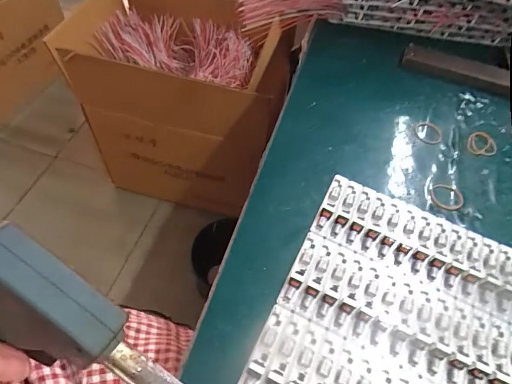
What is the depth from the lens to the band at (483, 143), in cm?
42.1
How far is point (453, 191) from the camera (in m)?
0.369
